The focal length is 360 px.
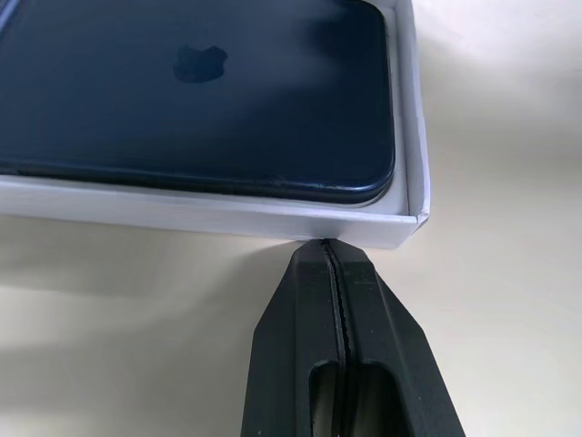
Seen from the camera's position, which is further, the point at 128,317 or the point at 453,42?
the point at 453,42

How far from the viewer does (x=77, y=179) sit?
85mm

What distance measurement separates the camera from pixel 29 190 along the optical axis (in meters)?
0.084

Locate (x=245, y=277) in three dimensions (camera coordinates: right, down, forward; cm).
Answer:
(-1.2, 1.5, 9.5)

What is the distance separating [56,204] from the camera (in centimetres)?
8.9

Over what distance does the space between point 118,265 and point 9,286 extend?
2.9 cm

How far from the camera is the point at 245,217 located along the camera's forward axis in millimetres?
89

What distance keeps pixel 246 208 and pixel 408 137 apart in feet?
0.168

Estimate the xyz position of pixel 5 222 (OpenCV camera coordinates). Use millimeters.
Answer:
(-77, 1, 95)

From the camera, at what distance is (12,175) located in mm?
84

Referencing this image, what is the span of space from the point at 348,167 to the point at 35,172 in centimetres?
7.6

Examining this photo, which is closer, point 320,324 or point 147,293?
point 320,324

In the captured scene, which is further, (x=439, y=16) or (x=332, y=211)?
(x=439, y=16)

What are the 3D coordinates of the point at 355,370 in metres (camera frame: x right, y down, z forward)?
(0.010, 0.024, 0.057)

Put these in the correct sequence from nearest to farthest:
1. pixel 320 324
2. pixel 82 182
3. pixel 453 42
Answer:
pixel 320 324, pixel 82 182, pixel 453 42

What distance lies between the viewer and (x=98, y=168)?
8.5 cm

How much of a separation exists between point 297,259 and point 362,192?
25mm

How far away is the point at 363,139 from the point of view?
98mm

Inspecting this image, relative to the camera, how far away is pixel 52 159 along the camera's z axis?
0.277ft

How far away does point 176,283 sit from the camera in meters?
0.096

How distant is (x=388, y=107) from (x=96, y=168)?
0.263 ft

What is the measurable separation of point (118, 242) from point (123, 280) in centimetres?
1.0

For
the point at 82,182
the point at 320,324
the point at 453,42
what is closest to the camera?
the point at 320,324
